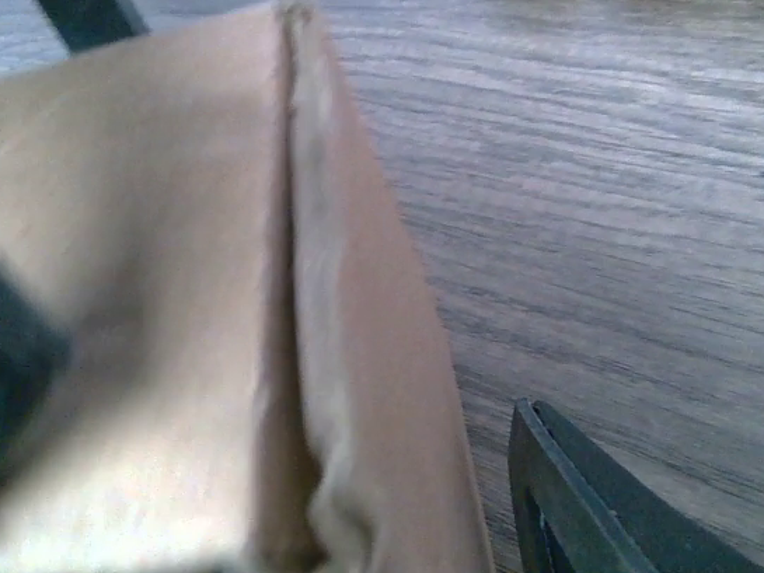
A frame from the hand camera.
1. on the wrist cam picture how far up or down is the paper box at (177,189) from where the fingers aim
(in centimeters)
up by 5.4 cm
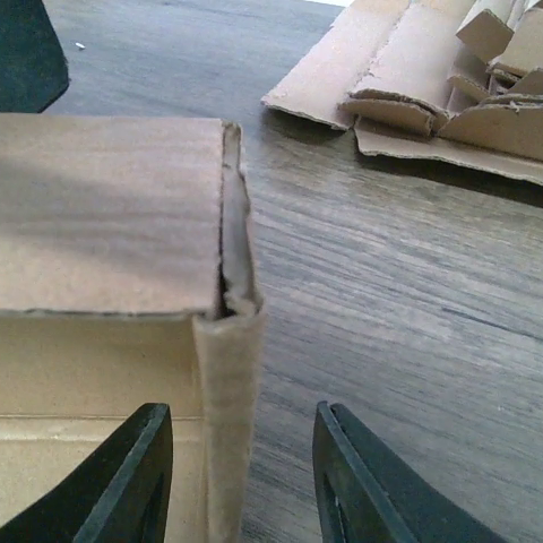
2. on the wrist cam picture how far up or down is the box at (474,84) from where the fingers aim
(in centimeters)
up by 6.2 cm
